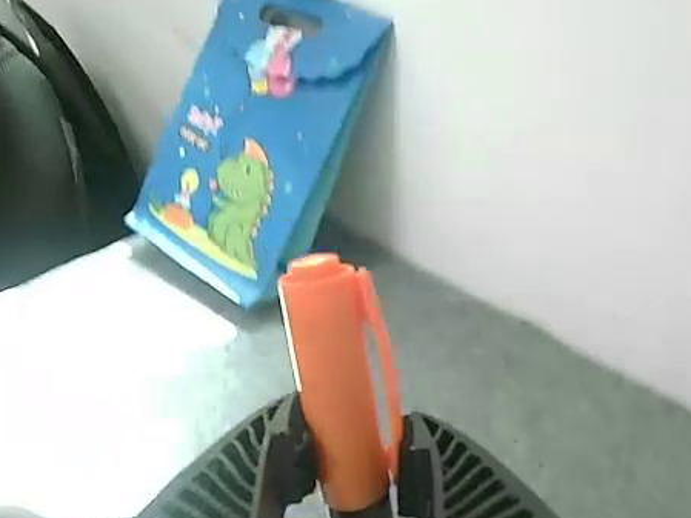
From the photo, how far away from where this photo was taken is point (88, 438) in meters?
0.513

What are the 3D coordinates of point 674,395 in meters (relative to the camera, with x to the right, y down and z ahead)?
(0.257, 0.107, 0.520)

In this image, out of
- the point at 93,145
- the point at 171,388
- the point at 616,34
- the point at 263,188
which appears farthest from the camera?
the point at 93,145

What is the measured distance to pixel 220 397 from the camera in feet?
1.776

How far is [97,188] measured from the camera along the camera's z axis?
86.6 cm

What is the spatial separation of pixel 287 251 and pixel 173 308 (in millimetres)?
117

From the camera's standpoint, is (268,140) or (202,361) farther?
(268,140)

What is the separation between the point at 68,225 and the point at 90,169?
86mm

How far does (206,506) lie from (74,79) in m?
0.890

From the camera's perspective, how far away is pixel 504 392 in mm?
531

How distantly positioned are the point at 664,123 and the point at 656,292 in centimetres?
12.7

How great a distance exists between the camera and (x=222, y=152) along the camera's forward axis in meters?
0.663

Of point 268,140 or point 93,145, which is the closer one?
point 268,140

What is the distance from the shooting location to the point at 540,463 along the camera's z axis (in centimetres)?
47.2

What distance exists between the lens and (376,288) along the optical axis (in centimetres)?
64.8

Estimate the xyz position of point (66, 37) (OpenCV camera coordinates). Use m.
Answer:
(-0.391, -0.312, 1.043)

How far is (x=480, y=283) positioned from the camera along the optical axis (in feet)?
2.058

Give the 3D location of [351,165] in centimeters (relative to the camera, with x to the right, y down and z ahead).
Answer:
(0.6, -9.3, 69.3)

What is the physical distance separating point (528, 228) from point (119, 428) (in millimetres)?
352

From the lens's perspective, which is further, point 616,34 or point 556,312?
point 556,312

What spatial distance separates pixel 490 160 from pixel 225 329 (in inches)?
10.51

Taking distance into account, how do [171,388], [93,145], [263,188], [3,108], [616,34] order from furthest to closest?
1. [93,145]
2. [3,108]
3. [263,188]
4. [171,388]
5. [616,34]

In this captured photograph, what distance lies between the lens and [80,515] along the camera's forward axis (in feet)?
1.500
